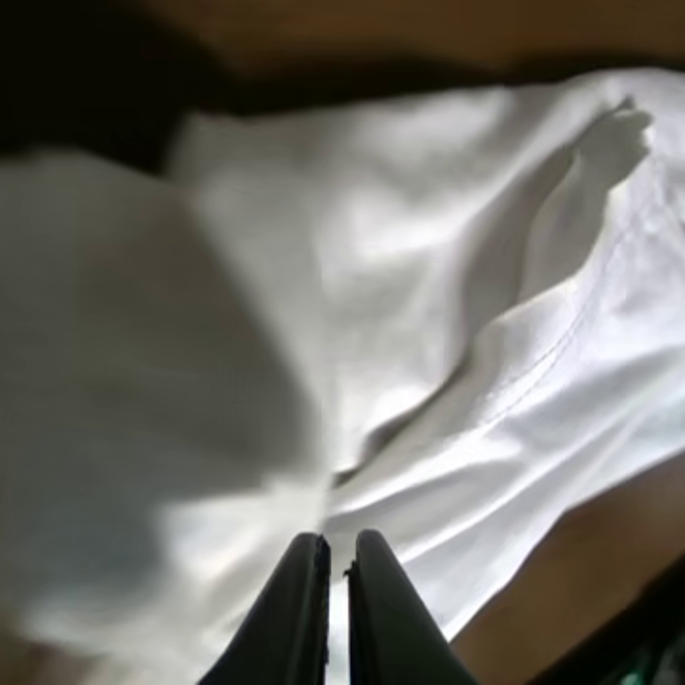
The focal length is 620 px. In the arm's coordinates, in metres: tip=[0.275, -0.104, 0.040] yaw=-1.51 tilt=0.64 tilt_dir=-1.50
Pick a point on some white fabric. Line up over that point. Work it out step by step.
White fabric: at (450, 295)
Spot straight below the gripper: (194, 430)
Error right in the image ≈ 0.074 m
Error up in the image ≈ 0.014 m
Image right, in the arm's axes = (cos(yaw), sin(yaw)) = (cos(-1.51), sin(-1.51)) = (0.061, -0.998)
Image up, in the arm's axes = (-sin(yaw), cos(yaw)) = (0.998, 0.061)
Move = error right × image right + error up × image up = 0.074 × (0.061, -0.998) + 0.014 × (0.998, 0.061) = (0.018, -0.073) m
Goal = tip + move = (0.275, -0.104) + (0.018, -0.073) = (0.293, -0.177) m
Distance to move = √(0.018² + (-0.073)²) = 0.075 m
Lined up to begin with (within 0.02 m)? 0.075 ≥ 0.02, so no
